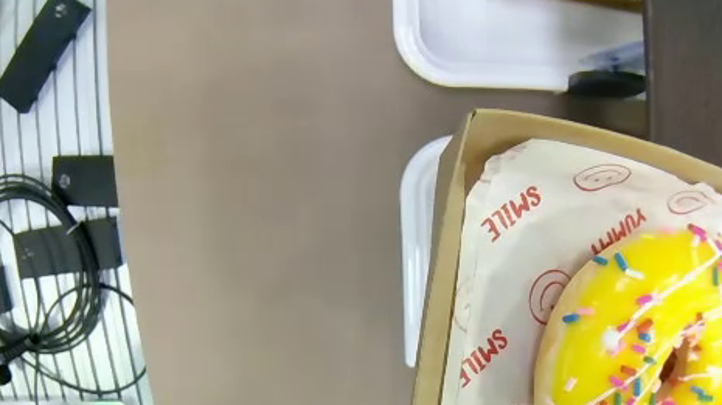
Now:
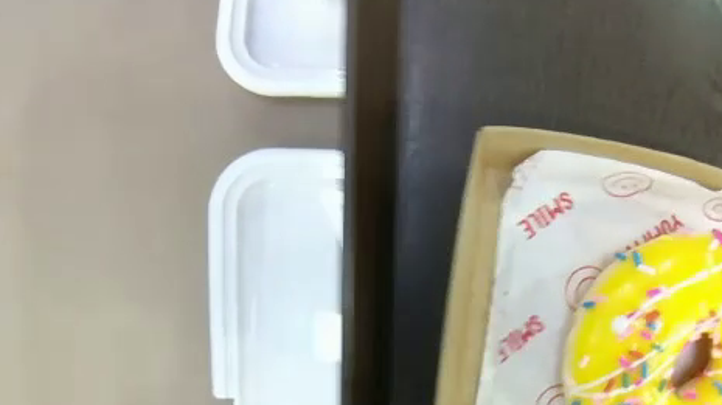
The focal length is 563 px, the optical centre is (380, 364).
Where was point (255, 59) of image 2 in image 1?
[431, 51]
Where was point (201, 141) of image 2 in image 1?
[377, 129]
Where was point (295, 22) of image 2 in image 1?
[462, 17]
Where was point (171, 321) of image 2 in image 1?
[355, 300]
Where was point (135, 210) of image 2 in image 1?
[314, 196]
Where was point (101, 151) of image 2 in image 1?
[272, 140]
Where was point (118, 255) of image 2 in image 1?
[297, 240]
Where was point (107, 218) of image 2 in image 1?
[284, 204]
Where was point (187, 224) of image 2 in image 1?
[368, 207]
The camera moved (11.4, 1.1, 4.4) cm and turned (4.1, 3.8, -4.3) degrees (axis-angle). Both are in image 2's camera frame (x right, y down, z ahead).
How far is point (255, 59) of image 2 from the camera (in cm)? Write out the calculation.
Same point in image 1: (431, 51)
Lens distortion: too large to triangulate
Depth: about 34.1 cm
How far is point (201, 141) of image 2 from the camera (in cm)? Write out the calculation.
Same point in image 1: (377, 129)
Lens distortion: too large to triangulate
Depth: about 37.5 cm
